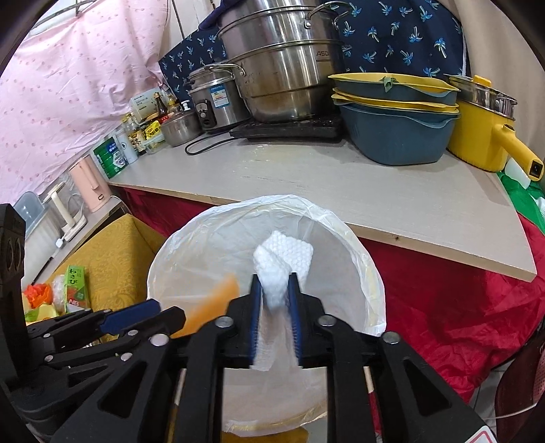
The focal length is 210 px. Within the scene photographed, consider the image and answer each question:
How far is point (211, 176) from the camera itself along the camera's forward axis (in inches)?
15.71

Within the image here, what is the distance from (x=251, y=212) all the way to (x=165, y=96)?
1.10 meters

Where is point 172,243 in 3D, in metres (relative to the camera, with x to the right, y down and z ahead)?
(-0.124, 0.018, 0.237)

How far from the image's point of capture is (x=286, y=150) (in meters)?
0.41

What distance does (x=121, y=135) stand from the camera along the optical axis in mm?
752

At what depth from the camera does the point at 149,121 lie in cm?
88.4

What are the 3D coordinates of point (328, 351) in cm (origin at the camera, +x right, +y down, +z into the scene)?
(2.1, 4.6, 6.8)

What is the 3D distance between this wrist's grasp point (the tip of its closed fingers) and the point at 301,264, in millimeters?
29

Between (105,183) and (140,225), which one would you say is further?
(105,183)

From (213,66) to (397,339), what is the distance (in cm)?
49.6

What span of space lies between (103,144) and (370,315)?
1141mm

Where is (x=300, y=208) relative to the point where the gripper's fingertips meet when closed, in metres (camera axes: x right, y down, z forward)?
(0.029, -0.060, 0.104)

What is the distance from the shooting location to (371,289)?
0.15 metres

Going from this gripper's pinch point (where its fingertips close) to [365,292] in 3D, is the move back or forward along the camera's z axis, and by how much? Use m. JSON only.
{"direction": "forward", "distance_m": 0.025}

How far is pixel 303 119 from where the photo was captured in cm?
40.8

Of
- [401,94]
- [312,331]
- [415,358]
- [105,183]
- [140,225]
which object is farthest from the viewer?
[105,183]

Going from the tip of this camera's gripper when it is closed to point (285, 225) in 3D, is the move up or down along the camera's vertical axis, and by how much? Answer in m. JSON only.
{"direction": "up", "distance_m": 0.041}

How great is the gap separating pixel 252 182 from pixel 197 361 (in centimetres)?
30.0

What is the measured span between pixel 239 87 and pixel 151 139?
1.868ft

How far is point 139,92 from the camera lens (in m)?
0.84

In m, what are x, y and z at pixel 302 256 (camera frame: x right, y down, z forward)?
(0.021, 0.020, 0.153)

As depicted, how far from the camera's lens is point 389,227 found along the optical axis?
7.83 inches

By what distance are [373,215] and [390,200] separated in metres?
0.04

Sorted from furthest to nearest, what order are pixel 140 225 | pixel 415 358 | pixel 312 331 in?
1. pixel 140 225
2. pixel 312 331
3. pixel 415 358

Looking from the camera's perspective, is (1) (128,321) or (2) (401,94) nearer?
(1) (128,321)

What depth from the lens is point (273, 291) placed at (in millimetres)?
127
